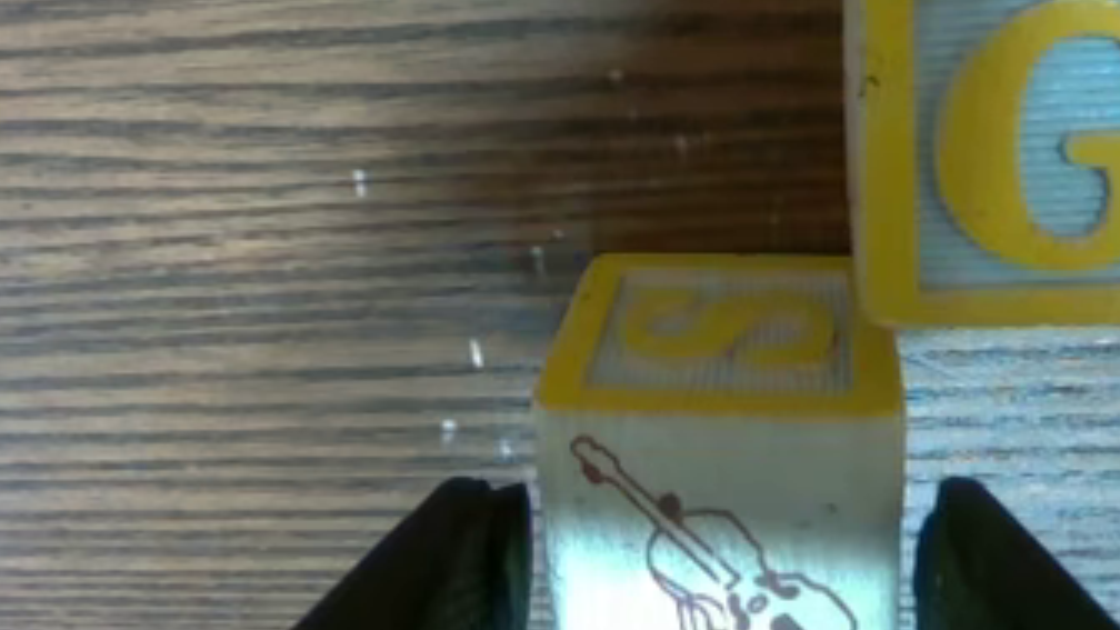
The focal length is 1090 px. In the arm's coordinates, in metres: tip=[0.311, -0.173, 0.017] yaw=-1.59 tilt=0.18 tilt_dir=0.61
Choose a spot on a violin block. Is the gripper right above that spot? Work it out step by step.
Violin block: at (721, 385)
Going straight down, the gripper lands at: (674, 542)
Offset right in the image: about 0.004 m
Offset up in the image: about 0.016 m
Image right, in the arm's axes = (cos(yaw), sin(yaw)) = (cos(-1.59), sin(-1.59)) = (-0.019, -1.000)
Image up, in the arm's axes = (-sin(yaw), cos(yaw)) = (1.000, -0.019)
Move = offset right * image right + offset up * image up = 0.004 * (-0.019, -1.000) + 0.016 * (1.000, -0.019) = (0.016, -0.004) m
Target = tip + move = (0.311, -0.173) + (0.016, -0.004) = (0.327, -0.177) m
Length of the move = sqrt(0.016^2 + (-0.004)^2) = 0.016 m
Lined up (within 0.02 m)? 0.016 < 0.02, so yes
